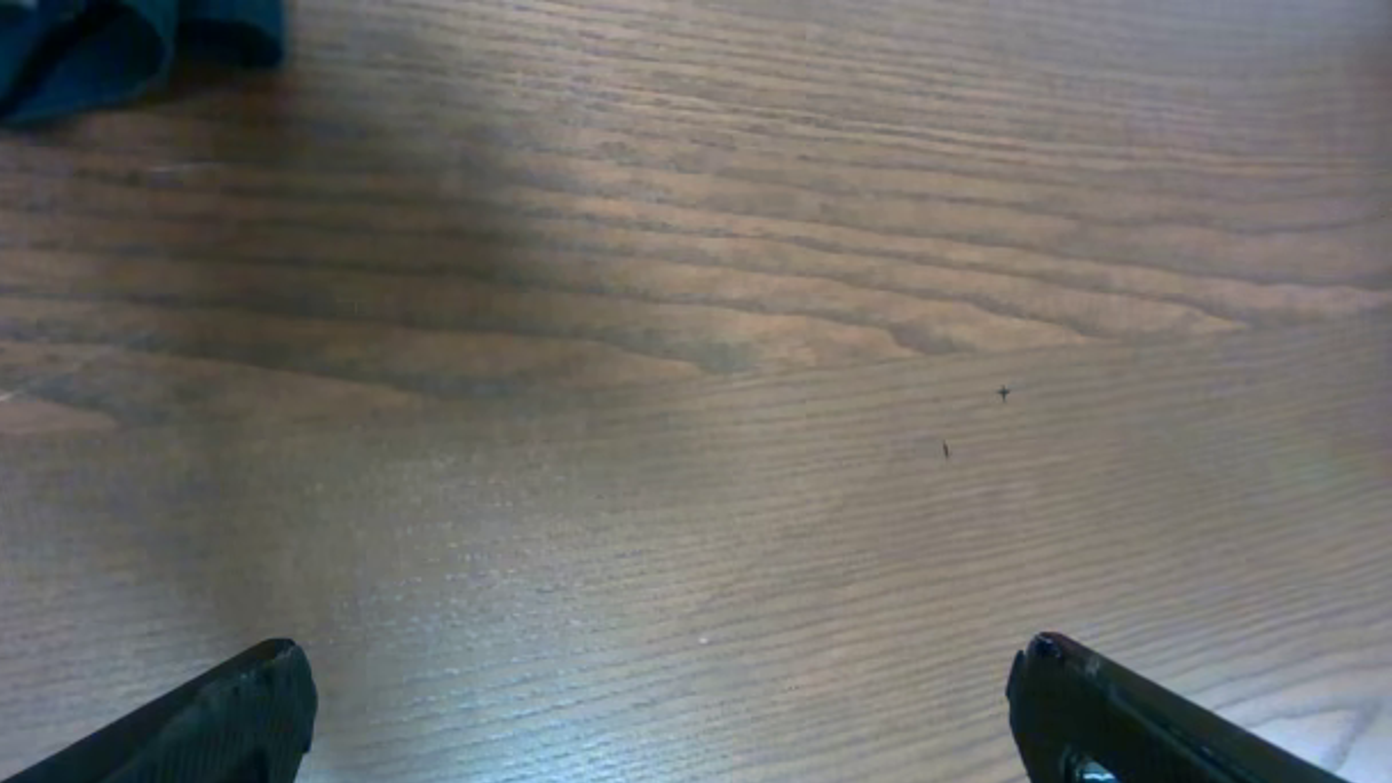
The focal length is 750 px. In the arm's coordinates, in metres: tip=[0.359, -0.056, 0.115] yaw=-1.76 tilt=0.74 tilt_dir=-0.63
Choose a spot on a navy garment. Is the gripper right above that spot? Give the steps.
Navy garment: pixel (30, 58)
Spot straight below the gripper: (497, 614)
Gap right in the picture ≈ -0.108 m
Gap up in the picture ≈ 0.114 m
Picture right, in the arm's axes = (cos(yaw), sin(yaw)) = (cos(-1.76), sin(-1.76)) = (-0.188, -0.982)
Picture up, in the arm's axes = (-sin(yaw), cos(yaw)) = (0.982, -0.188)
Move = gap right * picture right + gap up * picture up = -0.108 * (-0.188, -0.982) + 0.114 * (0.982, -0.188) = (0.132, 0.085) m
Target = tip + move = (0.359, -0.056) + (0.132, 0.085) = (0.491, 0.029) m
Distance to move = sqrt(0.132^2 + 0.085^2) = 0.157 m
Lined up (within 0.02 m)? 0.157 >= 0.02, so no
